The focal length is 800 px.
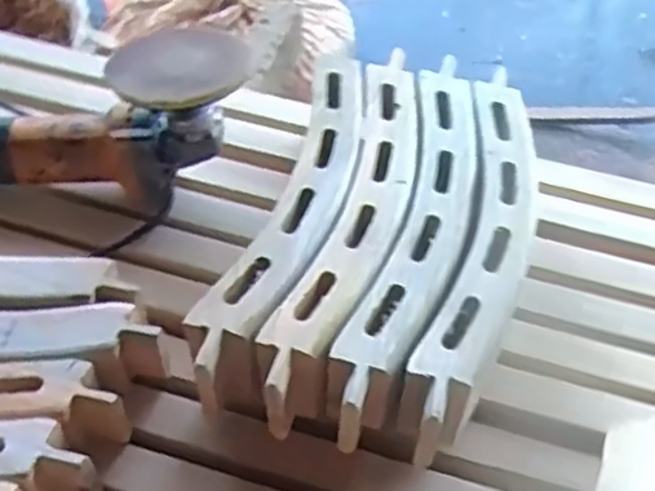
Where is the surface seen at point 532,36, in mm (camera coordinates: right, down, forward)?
(638, -648, 2466)

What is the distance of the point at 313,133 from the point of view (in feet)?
2.10

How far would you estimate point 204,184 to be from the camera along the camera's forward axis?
0.70 m

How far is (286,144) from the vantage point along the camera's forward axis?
713 mm

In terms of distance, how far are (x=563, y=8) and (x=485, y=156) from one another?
207.2 cm

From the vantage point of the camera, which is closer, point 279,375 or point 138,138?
point 279,375

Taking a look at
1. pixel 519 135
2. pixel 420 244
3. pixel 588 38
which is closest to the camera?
pixel 420 244

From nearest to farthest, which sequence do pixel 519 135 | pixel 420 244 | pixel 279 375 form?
1. pixel 279 375
2. pixel 420 244
3. pixel 519 135

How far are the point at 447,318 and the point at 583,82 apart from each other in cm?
203.3

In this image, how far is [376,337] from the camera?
0.53 metres

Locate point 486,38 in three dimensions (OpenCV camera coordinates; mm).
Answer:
(494, -645, 2477)

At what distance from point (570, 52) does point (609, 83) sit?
0.531 feet

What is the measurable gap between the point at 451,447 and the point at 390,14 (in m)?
2.14

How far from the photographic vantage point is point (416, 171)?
0.62m

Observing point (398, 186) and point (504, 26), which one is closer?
point (398, 186)

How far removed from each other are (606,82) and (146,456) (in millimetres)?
2104

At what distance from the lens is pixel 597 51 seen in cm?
240.4

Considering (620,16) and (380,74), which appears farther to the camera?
(620,16)

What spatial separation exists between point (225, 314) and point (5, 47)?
86.4 cm

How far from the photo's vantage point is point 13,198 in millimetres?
694

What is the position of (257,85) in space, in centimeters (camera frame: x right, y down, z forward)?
(-9.0, -20.8, 105.0)

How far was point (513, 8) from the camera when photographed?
2.50 meters

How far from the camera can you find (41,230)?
2.437 feet
